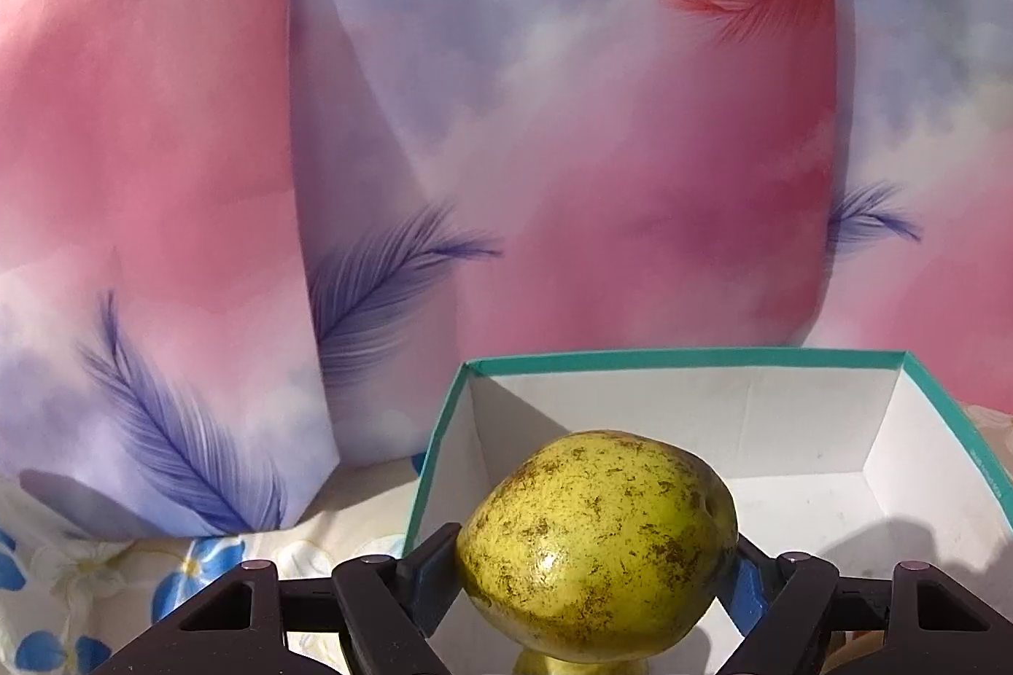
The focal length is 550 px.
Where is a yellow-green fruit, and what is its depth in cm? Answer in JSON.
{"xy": [595, 556], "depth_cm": 9.8}
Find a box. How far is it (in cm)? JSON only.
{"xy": [846, 458], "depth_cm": 35.7}
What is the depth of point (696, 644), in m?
0.273
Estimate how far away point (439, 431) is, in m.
0.269
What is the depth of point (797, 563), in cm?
9.7
